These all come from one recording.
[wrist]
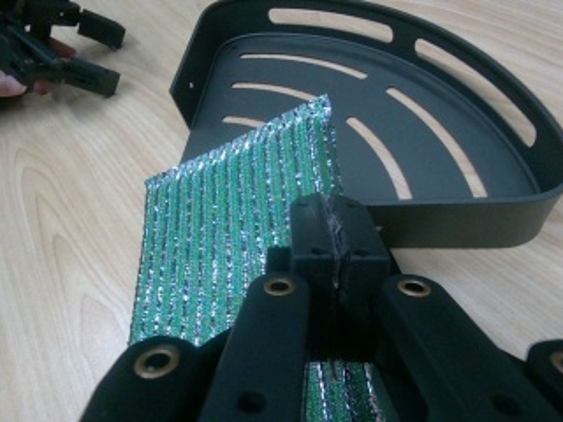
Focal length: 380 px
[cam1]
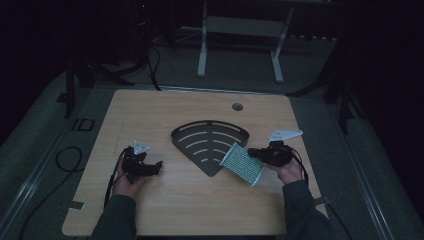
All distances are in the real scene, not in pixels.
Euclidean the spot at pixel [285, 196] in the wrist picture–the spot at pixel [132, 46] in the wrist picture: 335 millimetres
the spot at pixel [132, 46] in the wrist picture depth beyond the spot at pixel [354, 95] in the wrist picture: 113 millimetres
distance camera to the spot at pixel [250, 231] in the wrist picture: 146 millimetres
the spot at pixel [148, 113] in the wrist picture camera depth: 319 millimetres
